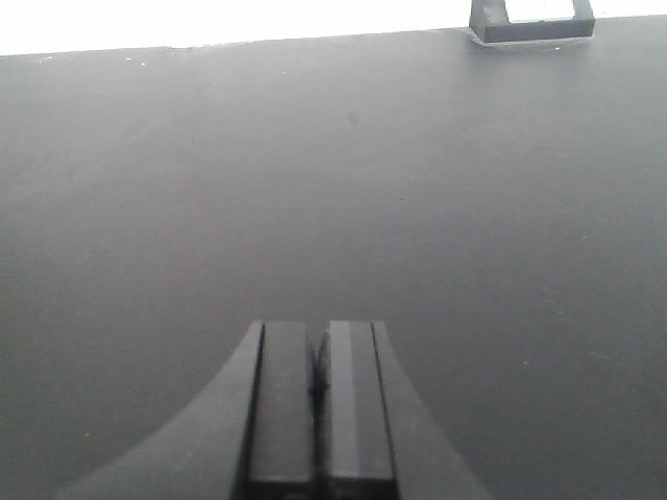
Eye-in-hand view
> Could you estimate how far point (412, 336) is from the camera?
approx. 29.6 cm
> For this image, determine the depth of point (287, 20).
approx. 81.4 cm
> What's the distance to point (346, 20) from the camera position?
approx. 82.0 cm
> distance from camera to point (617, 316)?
approx. 29.9 cm
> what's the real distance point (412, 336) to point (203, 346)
approx. 12.1 cm
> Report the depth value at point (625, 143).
approx. 47.4 cm
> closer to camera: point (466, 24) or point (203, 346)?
point (203, 346)
